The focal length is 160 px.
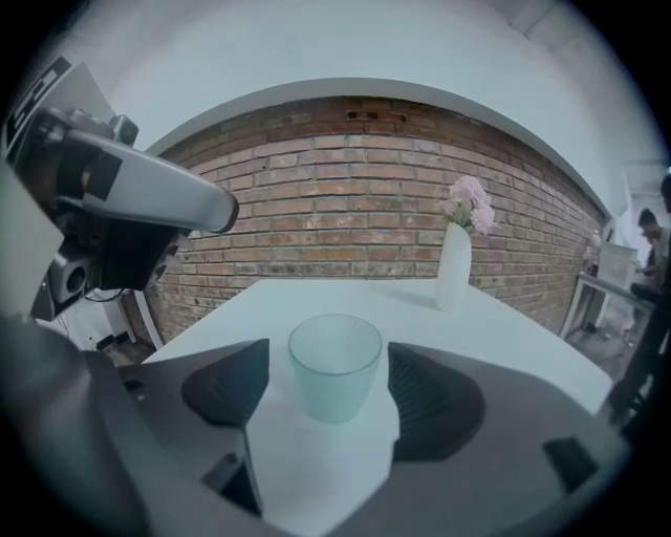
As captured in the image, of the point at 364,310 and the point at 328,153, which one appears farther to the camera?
the point at 328,153

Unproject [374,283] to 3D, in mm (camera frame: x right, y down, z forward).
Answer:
(160, 54, 534)

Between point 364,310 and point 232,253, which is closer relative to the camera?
point 364,310

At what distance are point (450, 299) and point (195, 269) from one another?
38.63 inches

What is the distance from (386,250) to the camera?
0.544 metres

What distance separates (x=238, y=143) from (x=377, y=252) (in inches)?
27.83

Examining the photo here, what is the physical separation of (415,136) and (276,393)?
79.4 centimetres

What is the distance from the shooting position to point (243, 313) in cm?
35.6

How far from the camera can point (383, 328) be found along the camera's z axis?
284 mm

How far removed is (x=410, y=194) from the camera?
49.2 centimetres

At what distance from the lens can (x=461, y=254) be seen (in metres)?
0.275

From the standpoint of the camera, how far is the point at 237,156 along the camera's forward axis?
50.5cm

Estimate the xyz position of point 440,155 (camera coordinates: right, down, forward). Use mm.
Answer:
(419, -421, 443)

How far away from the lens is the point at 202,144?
491 millimetres

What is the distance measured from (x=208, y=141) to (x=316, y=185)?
571mm

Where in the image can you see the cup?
(333,365)

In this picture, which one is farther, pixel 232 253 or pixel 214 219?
pixel 232 253

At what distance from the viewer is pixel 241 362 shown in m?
0.063
